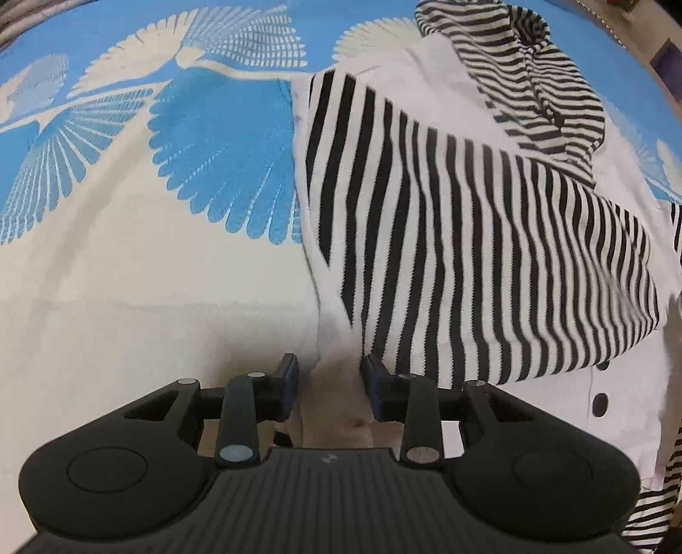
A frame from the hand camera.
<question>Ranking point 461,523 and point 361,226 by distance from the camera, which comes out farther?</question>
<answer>Point 361,226, by depth.</answer>
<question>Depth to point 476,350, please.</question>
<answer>That's 17.7 centimetres.</answer>
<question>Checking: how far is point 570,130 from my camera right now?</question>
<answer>Close to 23.9 centimetres.</answer>
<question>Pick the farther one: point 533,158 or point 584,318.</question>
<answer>Point 533,158 sits farther back.</answer>
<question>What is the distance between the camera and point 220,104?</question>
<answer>Its depth is about 21.3 centimetres.</answer>
